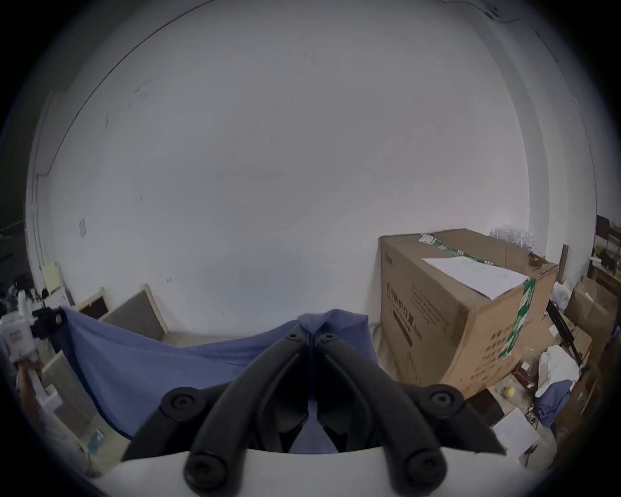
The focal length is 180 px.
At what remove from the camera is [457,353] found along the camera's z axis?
273mm

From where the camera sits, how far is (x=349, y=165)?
0.749 m

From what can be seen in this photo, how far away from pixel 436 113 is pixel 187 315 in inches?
75.03

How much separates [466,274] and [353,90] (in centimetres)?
88.1

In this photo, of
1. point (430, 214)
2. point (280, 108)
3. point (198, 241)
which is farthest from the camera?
point (198, 241)

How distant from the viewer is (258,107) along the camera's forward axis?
2.244 ft

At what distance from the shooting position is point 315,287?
2.987ft

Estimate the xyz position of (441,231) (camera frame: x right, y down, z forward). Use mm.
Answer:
(677, -89, 792)

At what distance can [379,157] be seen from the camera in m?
0.728

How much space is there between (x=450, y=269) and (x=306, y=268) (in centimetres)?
62.5

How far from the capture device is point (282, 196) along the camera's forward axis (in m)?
0.800

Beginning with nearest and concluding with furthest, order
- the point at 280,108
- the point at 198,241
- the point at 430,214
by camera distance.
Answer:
the point at 280,108
the point at 430,214
the point at 198,241

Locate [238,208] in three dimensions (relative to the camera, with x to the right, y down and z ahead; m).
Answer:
(-0.340, -0.191, 0.820)

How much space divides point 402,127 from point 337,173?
406mm

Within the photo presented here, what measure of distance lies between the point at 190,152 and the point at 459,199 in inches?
56.26

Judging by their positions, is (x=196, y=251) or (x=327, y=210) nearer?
(x=327, y=210)

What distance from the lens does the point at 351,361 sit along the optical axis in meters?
0.066

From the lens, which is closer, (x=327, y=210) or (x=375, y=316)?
(x=327, y=210)

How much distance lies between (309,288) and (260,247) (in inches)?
12.50

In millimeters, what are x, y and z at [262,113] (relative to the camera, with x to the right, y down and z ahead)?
(-223, -631, 693)

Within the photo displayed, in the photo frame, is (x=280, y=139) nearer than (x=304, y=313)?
Yes

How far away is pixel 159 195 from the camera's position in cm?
80.7

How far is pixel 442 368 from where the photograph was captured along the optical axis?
30.6 centimetres
